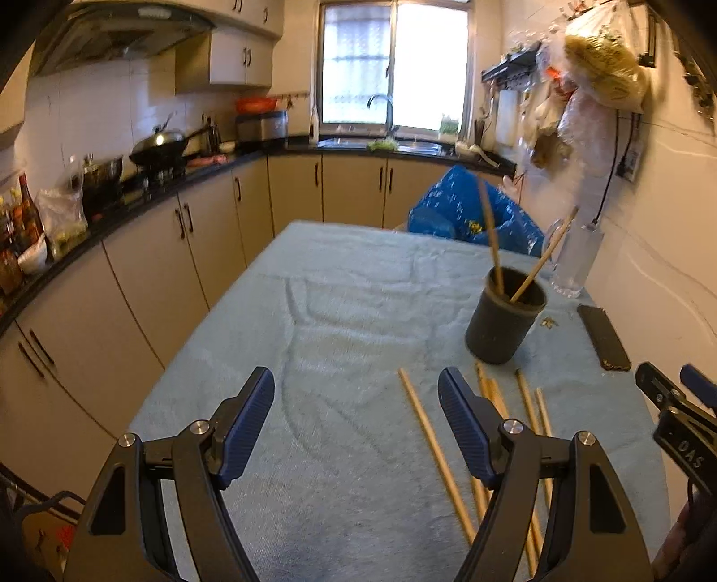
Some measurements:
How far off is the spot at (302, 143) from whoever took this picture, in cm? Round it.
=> 154 cm
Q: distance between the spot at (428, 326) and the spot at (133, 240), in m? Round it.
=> 0.95 m
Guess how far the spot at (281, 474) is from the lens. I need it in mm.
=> 204 mm
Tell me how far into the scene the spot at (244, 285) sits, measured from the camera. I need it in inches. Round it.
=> 17 in
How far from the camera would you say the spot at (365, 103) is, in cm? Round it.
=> 170 cm
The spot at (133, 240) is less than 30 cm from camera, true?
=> no
